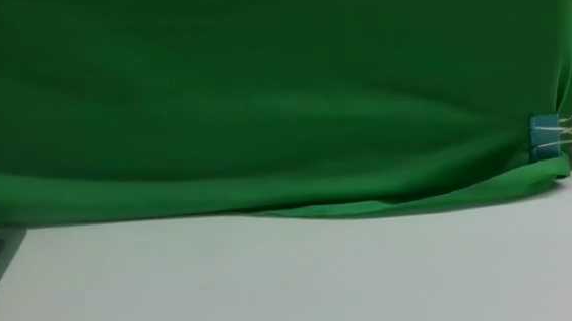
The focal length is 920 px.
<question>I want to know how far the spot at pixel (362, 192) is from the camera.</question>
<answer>Approx. 593 mm.</answer>
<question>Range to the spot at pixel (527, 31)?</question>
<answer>Approx. 558 mm.</answer>
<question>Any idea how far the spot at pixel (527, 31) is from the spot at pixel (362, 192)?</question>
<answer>Approx. 138 mm.</answer>
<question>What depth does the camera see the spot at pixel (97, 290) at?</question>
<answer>Approx. 517 mm.</answer>
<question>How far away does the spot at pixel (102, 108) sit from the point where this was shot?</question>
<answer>Approx. 591 mm.</answer>
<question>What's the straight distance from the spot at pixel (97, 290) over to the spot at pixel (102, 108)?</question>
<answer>Approx. 131 mm.</answer>
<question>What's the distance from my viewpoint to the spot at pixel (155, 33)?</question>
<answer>Approx. 571 mm.</answer>
